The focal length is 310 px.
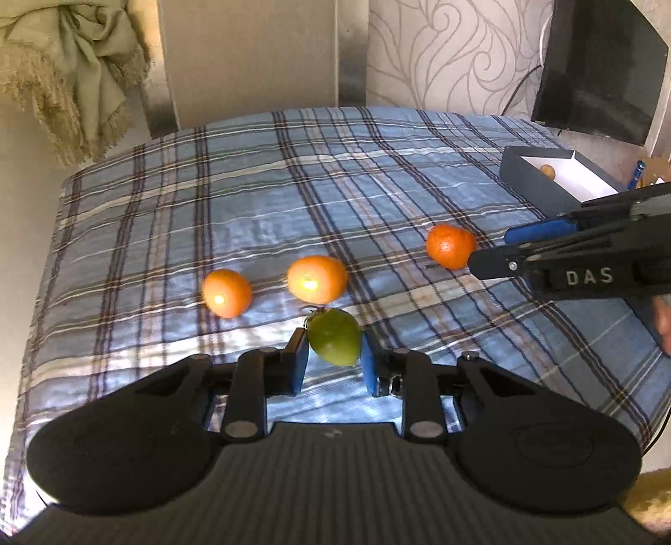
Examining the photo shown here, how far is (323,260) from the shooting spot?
0.200 m

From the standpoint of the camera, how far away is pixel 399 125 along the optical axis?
42.9 centimetres

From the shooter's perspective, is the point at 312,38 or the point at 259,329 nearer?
the point at 259,329

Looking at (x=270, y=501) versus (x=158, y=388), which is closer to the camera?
(x=270, y=501)

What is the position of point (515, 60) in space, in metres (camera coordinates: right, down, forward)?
(0.451, -0.506, 0.563)

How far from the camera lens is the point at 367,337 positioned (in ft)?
0.430

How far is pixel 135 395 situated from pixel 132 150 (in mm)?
394

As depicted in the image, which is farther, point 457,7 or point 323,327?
point 457,7

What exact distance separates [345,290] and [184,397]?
157 mm

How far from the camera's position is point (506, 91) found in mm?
622

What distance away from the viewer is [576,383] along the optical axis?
14.7 cm

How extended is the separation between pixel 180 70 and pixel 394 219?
426mm

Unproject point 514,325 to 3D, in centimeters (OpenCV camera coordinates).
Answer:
(12.4, 4.3, 18.9)

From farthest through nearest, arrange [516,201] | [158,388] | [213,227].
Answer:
[516,201] → [213,227] → [158,388]

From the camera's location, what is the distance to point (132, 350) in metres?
0.175

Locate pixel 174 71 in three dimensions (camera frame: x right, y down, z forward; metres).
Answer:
(-0.262, -0.312, 0.392)

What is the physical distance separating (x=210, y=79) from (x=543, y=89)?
72.6 cm

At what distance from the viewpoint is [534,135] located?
0.485m

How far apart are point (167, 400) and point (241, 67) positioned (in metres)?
0.520

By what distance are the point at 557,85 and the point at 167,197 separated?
865 millimetres

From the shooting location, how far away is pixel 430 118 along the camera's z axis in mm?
459

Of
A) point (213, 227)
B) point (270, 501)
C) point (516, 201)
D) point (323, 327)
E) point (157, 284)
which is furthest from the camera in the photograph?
point (516, 201)

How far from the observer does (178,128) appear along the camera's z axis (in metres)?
0.456
